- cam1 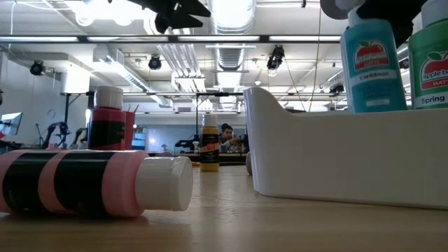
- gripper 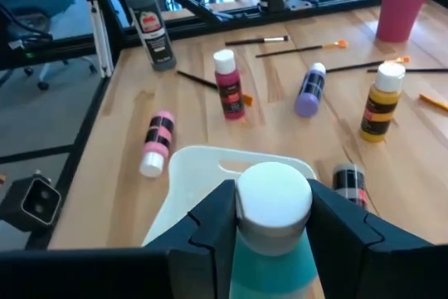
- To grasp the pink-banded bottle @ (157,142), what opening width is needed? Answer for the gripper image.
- approximately 3.6 centimetres
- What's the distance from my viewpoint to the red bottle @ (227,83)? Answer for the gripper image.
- approximately 36.3 centimetres
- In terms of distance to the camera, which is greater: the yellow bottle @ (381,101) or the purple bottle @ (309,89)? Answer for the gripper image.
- the purple bottle
